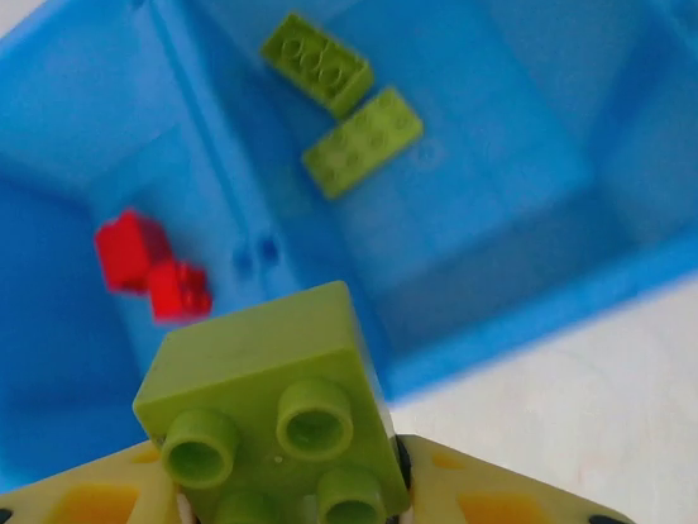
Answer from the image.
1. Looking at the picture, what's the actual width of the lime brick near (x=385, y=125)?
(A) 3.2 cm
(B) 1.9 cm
A
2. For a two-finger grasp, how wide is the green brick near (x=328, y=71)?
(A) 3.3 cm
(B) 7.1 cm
A
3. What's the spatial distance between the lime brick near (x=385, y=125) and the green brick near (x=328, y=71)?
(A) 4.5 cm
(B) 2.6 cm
A
